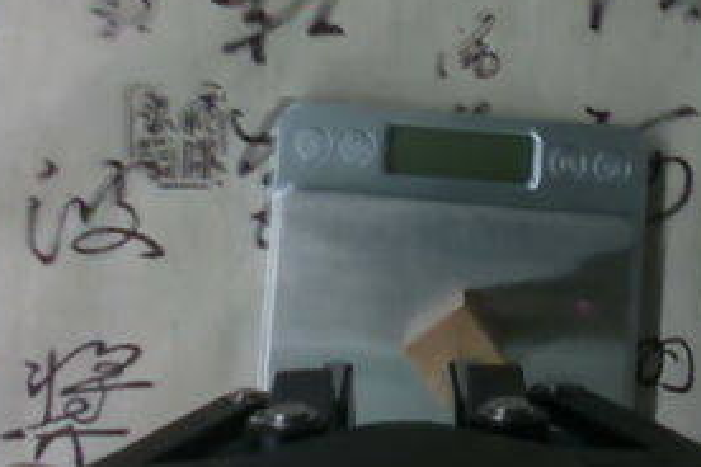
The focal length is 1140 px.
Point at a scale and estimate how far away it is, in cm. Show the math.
Pixel: (448, 214)
Edge pixels: (269, 257), (642, 283)
Span in pixels = √((642 − 269)² + (283 − 257)²) = 374 px
True span ≈ 10.2 cm
Depth = focal length × true span / span in pixels = 1140 × 10.2 / 374 = 31.1 cm
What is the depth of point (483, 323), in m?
0.314
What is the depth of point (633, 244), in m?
0.313
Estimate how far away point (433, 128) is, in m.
0.317
